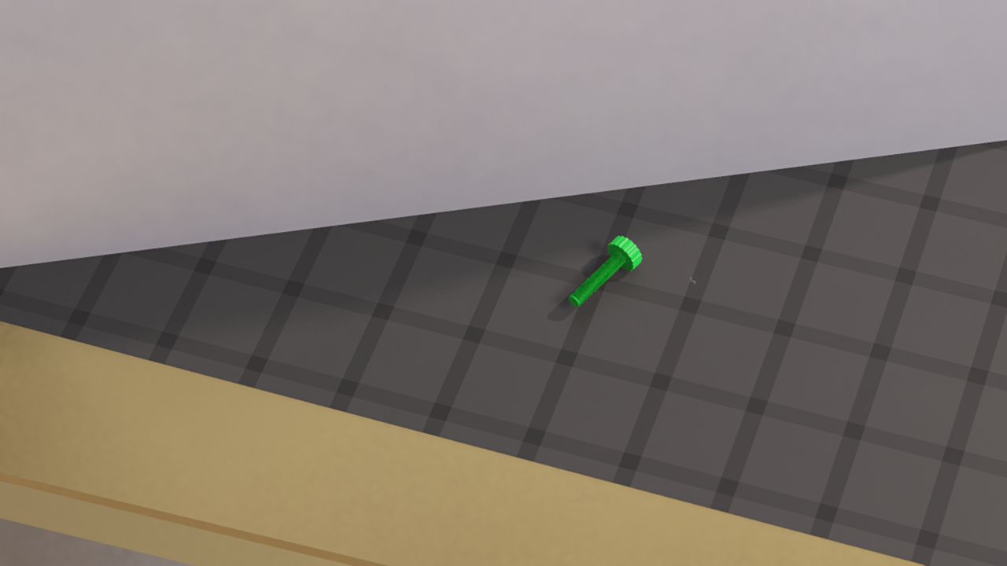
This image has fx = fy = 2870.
### How distant is the surface at (x=647, y=164) from the bolt seen at (x=617, y=259)? Reply in plain English.
Around 4.0cm.

### From the camera, how far is the bolt seen at (x=617, y=259)? Reply in plain English.
The depth is 98.5cm.

### Along the viewing direction, how far away is the surface at (x=693, y=80)? Reply in plain English.
It's 97.1cm away.

### Say how far the surface at (x=873, y=111) is from the surface at (x=700, y=35). Reply in plain English.
The distance is about 7.9cm.

### How far off is the surface at (x=153, y=28) from the surface at (x=402, y=114)? Reply in plain English.
Just about 9.5cm.

